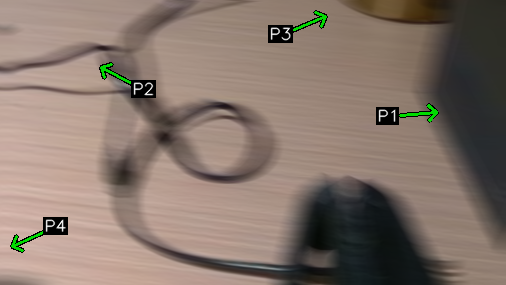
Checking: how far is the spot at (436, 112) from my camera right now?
Depth: 430 millimetres.
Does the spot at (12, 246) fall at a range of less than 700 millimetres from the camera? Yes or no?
yes
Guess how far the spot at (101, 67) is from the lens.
The spot at (101, 67) sits about 485 millimetres away.
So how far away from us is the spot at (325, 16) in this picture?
That's 538 millimetres.
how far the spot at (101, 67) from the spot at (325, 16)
It's about 193 millimetres.
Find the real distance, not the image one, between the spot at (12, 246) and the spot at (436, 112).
approx 290 millimetres
